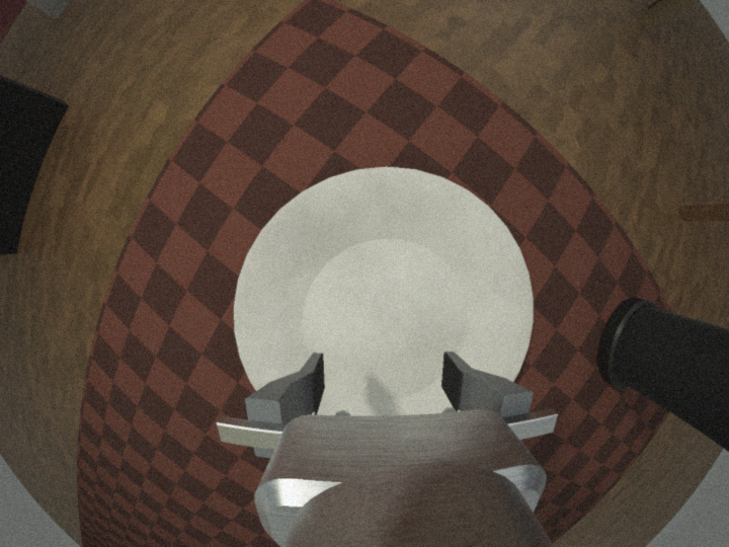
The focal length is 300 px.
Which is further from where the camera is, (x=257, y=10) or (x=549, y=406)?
(x=257, y=10)

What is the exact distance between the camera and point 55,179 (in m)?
0.755

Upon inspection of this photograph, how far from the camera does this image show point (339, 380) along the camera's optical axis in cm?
20.6

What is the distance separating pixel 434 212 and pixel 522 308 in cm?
9.1

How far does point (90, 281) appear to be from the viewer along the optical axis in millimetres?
803

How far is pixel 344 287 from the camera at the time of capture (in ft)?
0.652

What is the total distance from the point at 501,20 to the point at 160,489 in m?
1.474

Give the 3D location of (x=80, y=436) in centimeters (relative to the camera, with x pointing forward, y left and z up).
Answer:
(22.3, 38.4, -22.0)

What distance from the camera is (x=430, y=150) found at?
193mm

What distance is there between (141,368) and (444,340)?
0.267 metres

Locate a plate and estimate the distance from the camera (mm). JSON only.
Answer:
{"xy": [383, 291], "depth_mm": 199}

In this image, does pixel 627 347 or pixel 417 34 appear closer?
pixel 627 347

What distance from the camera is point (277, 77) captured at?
186mm

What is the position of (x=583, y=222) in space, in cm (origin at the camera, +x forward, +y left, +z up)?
(19.8, -18.4, 4.3)

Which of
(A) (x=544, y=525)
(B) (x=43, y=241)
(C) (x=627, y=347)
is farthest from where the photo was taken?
(B) (x=43, y=241)

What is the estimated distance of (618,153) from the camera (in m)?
0.764

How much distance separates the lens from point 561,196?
196 mm

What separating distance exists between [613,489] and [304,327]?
2.053 meters
